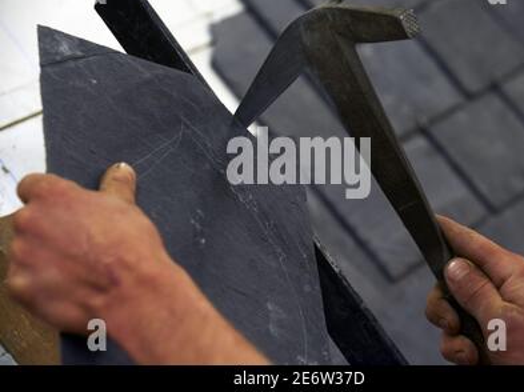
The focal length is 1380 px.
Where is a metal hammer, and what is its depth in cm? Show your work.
Pixel: (359, 110)
Edge pixels: (306, 14), (484, 363)
Size in the image = √((484 - 306)² + (363 - 14)²) = 392 px
Physical size ≈ 24.6 cm
Distance from the camera = focal length · physical size / size in the image = 1380 · 24.6 / 392 = 86.6 cm
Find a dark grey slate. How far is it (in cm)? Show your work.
Pixel: (187, 191)
Edge pixels: (43, 28), (326, 362)
Size in the image = √((326 - 43)² + (362 - 28)²) = 438 px
Physical size ≈ 27.9 cm
Distance from the camera = focal length · physical size / size in the image = 1380 · 27.9 / 438 = 87.9 cm
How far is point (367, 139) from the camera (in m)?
0.868
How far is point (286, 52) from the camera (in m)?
0.890
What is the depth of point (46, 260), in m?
0.748
